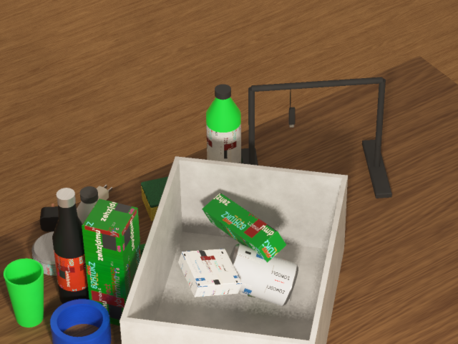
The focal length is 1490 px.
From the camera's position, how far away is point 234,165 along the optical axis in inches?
100.97

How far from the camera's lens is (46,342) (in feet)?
8.151

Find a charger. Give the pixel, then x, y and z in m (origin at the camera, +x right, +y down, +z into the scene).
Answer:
[49, 218], at (-0.322, 0.083, 2.672)

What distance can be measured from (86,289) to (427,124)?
2.603 feet

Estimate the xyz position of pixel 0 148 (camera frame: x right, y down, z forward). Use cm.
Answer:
(-62.3, -6.3, 407.4)

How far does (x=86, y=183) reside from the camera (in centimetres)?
395.9

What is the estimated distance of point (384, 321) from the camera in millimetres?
2512

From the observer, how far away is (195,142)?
4084 millimetres

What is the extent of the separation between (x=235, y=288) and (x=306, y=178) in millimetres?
265

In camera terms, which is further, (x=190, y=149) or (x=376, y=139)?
(x=190, y=149)

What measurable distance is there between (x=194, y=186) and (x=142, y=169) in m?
1.400

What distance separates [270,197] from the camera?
8.507 ft

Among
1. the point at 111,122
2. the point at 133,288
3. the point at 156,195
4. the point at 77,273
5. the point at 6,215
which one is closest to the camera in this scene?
the point at 133,288

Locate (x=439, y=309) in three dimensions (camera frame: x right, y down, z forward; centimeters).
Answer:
(35.6, 23.2, 253.2)

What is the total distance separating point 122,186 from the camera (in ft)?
9.142

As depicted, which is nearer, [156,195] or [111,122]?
[156,195]

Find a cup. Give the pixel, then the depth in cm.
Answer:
[26,290], 244.5 cm

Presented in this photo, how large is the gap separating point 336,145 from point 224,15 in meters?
1.748

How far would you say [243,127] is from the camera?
4132 millimetres
